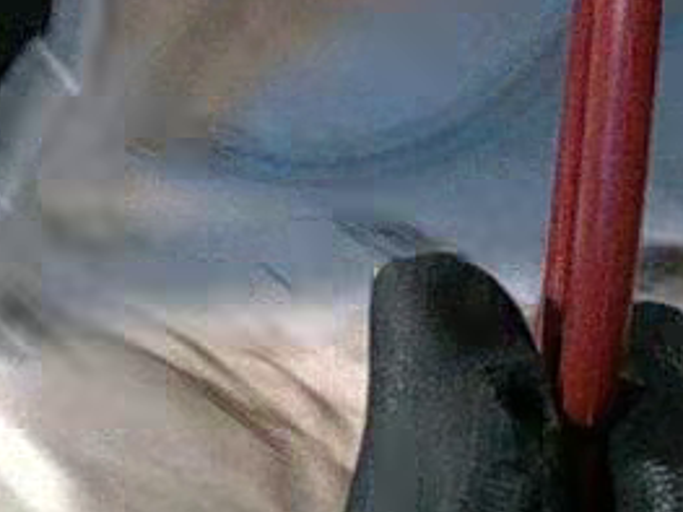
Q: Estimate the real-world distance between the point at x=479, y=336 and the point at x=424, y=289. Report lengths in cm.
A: 0.8 cm.
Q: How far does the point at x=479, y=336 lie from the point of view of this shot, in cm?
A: 7.6 cm.
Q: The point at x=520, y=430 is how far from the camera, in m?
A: 0.067 m.
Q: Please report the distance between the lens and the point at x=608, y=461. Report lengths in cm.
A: 7.1 cm.
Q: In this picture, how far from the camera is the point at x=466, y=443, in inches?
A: 2.6 in.
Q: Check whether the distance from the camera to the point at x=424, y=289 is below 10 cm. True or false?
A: True.
